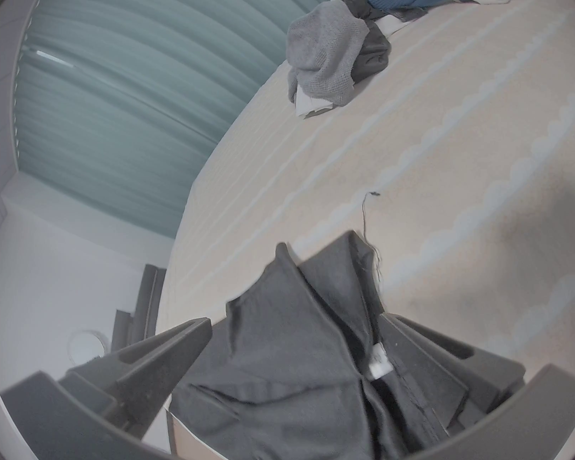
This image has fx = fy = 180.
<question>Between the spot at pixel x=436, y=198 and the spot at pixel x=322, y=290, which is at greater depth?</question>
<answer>The spot at pixel x=322, y=290</answer>
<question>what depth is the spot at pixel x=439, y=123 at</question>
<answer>12.3 centimetres</answer>
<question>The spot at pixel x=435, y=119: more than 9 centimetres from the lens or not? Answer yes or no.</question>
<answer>Yes</answer>
